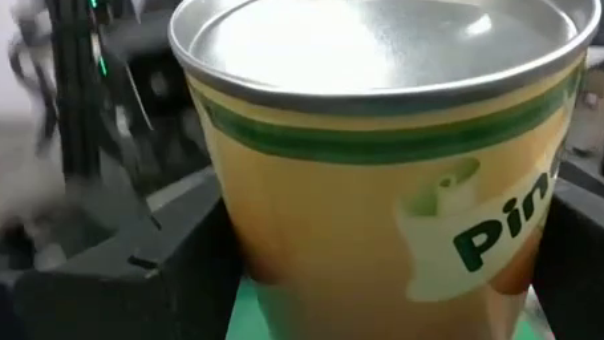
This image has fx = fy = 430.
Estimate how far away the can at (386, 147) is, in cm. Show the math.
Real size ≈ 5.9 cm
Edge pixels: (209, 147), (560, 147)
Size in pixels = 560 - 209 = 351 px
Depth = focal length · real size / size in pixels = 430 · 5.9 / 351 = 7.2 cm
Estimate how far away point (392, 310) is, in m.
0.074
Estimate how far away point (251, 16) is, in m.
0.089
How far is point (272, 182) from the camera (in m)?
0.067
